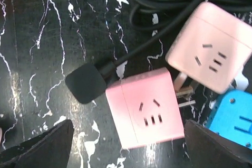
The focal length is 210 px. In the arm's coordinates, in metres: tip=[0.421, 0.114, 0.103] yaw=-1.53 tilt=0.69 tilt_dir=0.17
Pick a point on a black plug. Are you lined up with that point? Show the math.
Black plug: at (87, 83)
Spot straight below the gripper: (132, 111)
Gap right in the picture ≈ -0.047 m
Gap up in the picture ≈ 0.022 m
Picture right, in the arm's axes = (cos(yaw), sin(yaw)) = (cos(-1.53), sin(-1.53)) = (0.041, -0.999)
Picture up, in the arm's axes = (-sin(yaw), cos(yaw)) = (0.999, 0.041)
Move = gap right × picture right + gap up × picture up = -0.047 × (0.041, -0.999) + 0.022 × (0.999, 0.041) = (0.020, 0.048) m
Goal = tip + move = (0.421, 0.114) + (0.020, 0.048) = (0.441, 0.162) m
Length of the move = √(0.020² + 0.048²) = 0.052 m
Lined up (within 0.02 m)? 0.052 ≥ 0.02, so no
